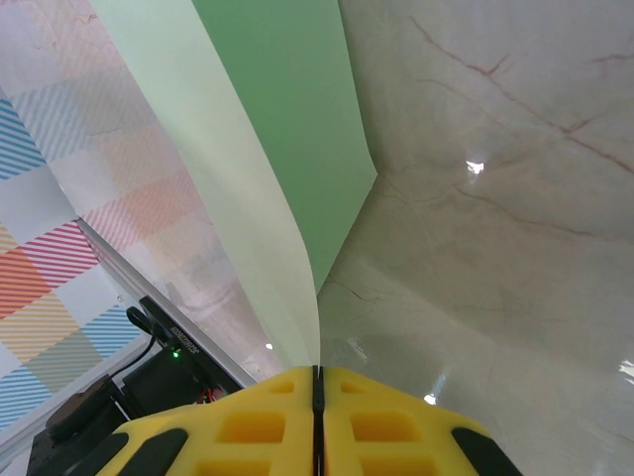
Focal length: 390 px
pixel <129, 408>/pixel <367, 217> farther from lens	pixel <129, 408>
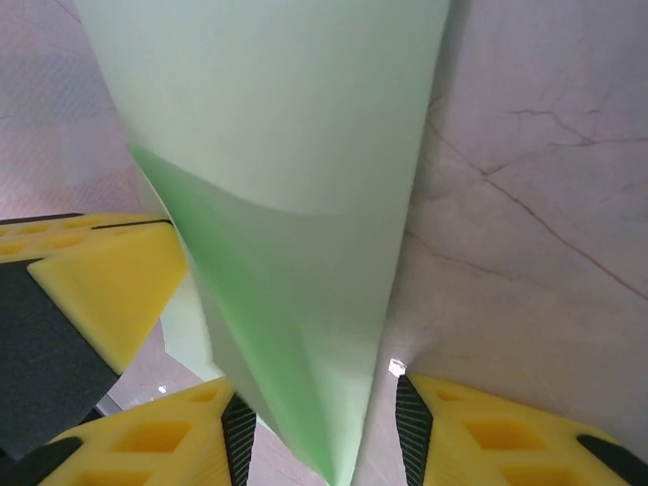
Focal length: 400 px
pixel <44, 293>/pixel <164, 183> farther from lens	pixel <164, 183>
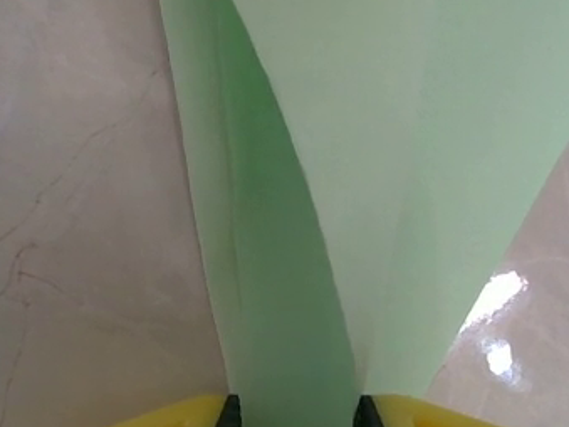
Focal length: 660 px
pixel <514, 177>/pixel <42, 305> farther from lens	pixel <514, 177>
